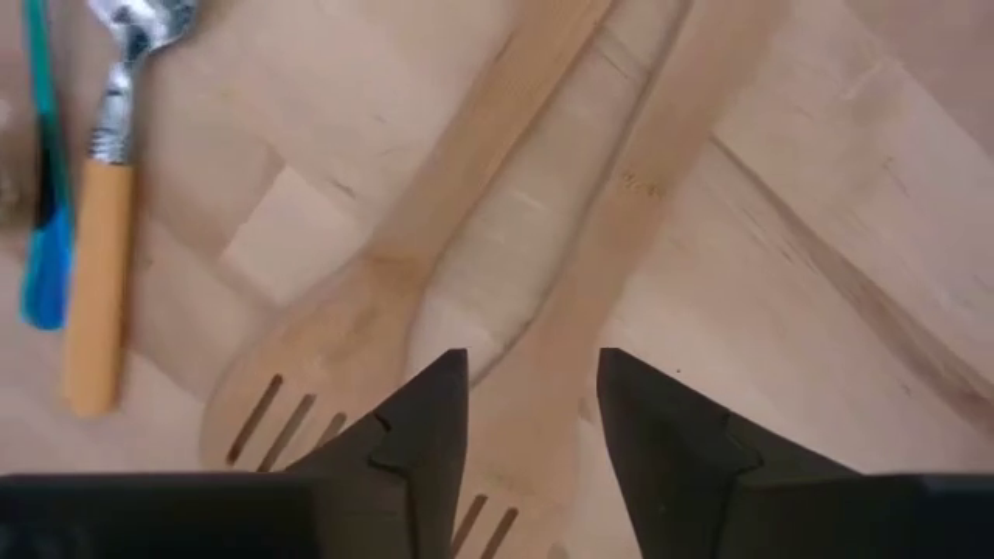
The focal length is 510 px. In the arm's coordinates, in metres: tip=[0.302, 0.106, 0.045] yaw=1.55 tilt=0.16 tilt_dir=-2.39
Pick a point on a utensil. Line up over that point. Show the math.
Utensil: pixel (50, 249)
Where the gripper would land: (544, 299)
Offset right in the image ~ -0.165 m
Offset up in the image ~ 0.014 m
Image right, in the arm's axes = (cos(yaw), sin(yaw)) = (cos(1.55), sin(1.55)) = (0.021, 1.000)
Image up, in the arm's axes = (-sin(yaw), cos(yaw)) = (-1.000, 0.021)
Move = offset right * image right + offset up * image up = -0.165 * (0.021, 1.000) + 0.014 * (-1.000, 0.021) = (-0.017, -0.165) m
New position = tip + move = (0.302, 0.106) + (-0.017, -0.165) = (0.285, -0.059) m
Distance to move = sqrt((-0.017)**2 + (-0.165)**2) = 0.166 m
Lined up before the move (within 0.02 m)? 0.166 >= 0.02, so no
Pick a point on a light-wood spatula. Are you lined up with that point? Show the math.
Light-wood spatula: pixel (519, 480)
Where the gripper would land: (544, 299)
Offset right in the image ~ -0.008 m
Offset up in the image ~ -0.066 m
Image right, in the arm's axes = (cos(yaw), sin(yaw)) = (cos(1.55), sin(1.55)) = (0.021, 1.000)
Image up, in the arm's axes = (-sin(yaw), cos(yaw)) = (-1.000, 0.021)
Move = offset right * image right + offset up * image up = -0.008 * (0.021, 1.000) + (-0.066) * (-1.000, 0.021) = (0.066, -0.009) m
New position = tip + move = (0.302, 0.106) + (0.066, -0.009) = (0.368, 0.097) m
Distance to move = sqrt(0.066**2 + (-0.009)**2) = 0.067 m
Lined up (within 0.02 m)? 0.067 >= 0.02, so no
